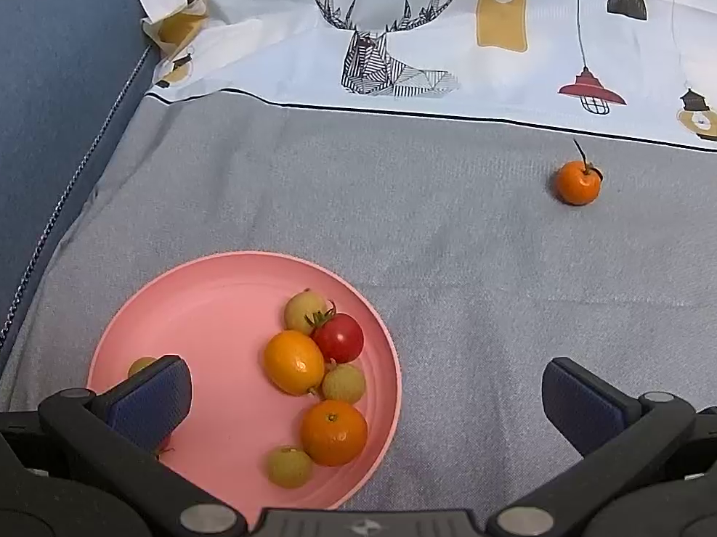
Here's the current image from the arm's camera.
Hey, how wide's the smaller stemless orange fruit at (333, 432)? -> Looks like 3.8 centimetres.
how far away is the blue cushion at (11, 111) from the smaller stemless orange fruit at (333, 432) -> That's roughly 32.2 centimetres.
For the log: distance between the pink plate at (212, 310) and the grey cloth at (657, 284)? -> Roughly 34.3 centimetres.
